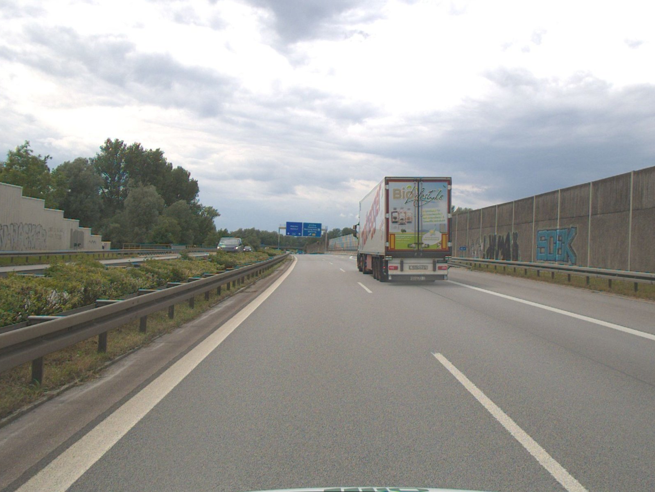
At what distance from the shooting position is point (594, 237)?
28398mm

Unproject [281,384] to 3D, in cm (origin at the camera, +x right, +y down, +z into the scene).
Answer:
(-51, 145, 729)

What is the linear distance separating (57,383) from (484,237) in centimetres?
4351

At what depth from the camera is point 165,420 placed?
593cm

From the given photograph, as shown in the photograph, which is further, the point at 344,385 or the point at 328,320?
the point at 328,320

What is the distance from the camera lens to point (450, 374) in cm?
780

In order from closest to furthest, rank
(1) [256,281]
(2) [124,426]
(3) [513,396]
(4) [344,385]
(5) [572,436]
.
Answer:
(5) [572,436], (2) [124,426], (3) [513,396], (4) [344,385], (1) [256,281]

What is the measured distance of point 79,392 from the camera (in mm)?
7102

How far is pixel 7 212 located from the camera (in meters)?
40.3

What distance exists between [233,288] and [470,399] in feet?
51.1

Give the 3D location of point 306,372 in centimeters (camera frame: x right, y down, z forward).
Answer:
(-25, 145, 797)

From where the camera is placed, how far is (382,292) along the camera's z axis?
71.3 ft

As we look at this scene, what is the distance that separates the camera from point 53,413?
6.22 metres

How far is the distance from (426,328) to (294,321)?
2757 millimetres

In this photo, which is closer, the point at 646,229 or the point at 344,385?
the point at 344,385

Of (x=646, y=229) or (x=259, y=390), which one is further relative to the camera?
(x=646, y=229)

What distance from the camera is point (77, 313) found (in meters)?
7.98

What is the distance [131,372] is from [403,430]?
399 cm

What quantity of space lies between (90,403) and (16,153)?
59.9 m

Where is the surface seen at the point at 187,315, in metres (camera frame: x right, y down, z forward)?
(-2.80, 1.32, 13.24)

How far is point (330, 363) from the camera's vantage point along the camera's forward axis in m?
8.61

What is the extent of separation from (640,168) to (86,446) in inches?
937

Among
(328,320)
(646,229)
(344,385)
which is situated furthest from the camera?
(646,229)
